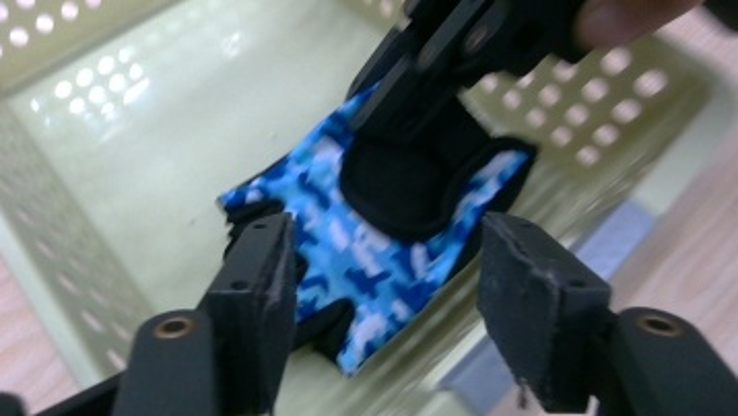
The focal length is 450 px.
Relative to the camera, the blue camouflage glove at [372, 262] sits at a depth of 17.4cm.
Relative to the camera, the spot at [264, 244] sits at a depth of 8.6cm.
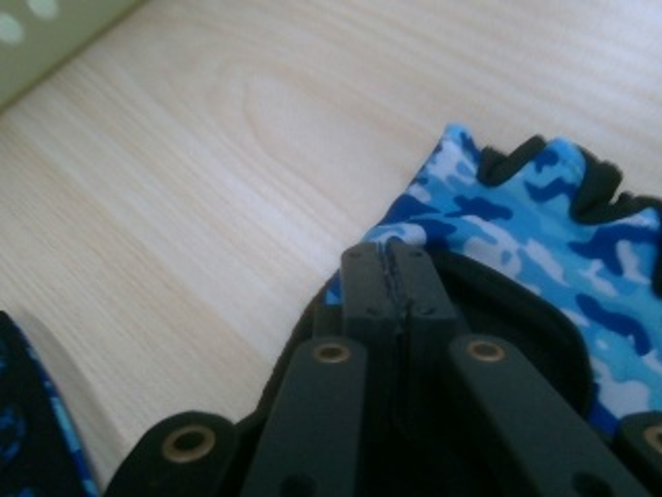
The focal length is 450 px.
Relative to the camera, the spot at [530, 338] sits at a depth of 9.2cm.
Relative to the camera, the spot at [34, 127] sits at a depth of 16.7cm.
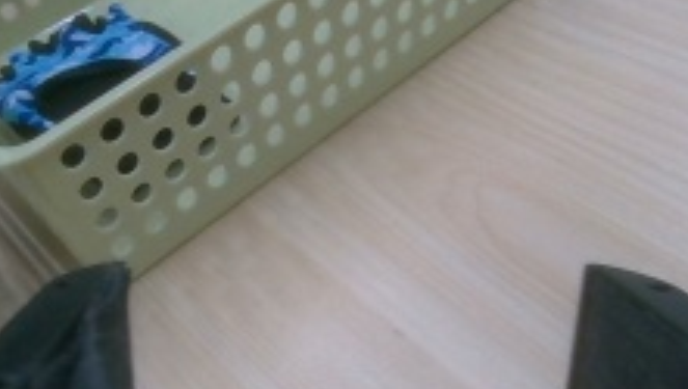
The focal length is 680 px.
Relative to the camera, the basket wall at [284, 57] sits at a depth of 25.8cm.
Relative to the camera, the spot at [636, 244] sits at a depth of 24.8cm.
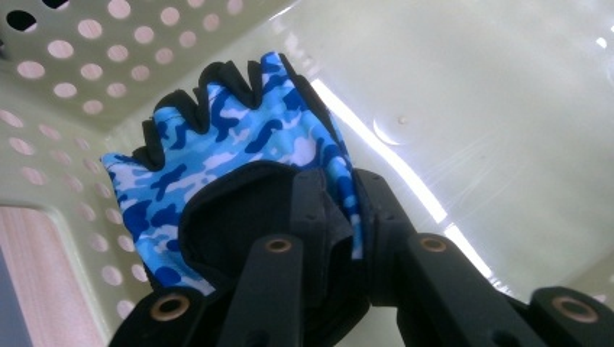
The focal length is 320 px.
Relative to the camera, the spot at [358, 265] sits at a depth of 7.7cm.
Relative to the camera, the glove at [239, 130] sits at a depth of 11.0cm.
